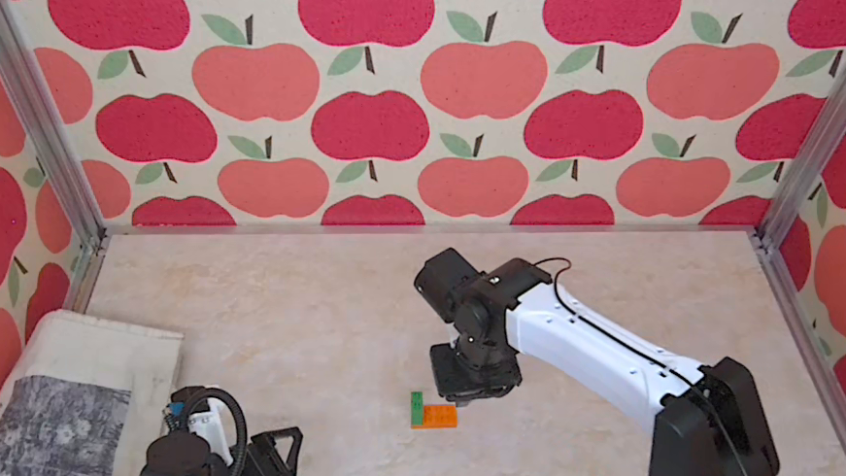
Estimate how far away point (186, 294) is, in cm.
115.9
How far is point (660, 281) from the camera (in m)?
1.168
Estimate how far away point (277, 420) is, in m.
1.007
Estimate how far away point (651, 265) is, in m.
1.189
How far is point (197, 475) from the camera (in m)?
0.637
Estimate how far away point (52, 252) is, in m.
1.169
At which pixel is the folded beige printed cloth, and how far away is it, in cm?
(72, 422), 92.7 cm
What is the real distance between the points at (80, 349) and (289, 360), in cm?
29.2
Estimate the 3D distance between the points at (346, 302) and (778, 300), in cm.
70.3
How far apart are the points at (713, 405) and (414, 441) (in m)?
0.462
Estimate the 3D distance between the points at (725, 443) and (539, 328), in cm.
17.9
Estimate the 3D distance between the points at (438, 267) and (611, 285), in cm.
48.8
